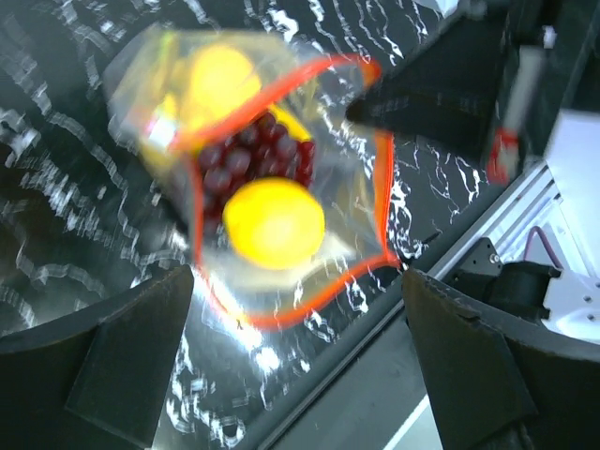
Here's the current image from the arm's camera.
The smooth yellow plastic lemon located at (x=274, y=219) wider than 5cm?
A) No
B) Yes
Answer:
B
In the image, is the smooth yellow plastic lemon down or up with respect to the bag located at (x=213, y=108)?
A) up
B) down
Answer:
B
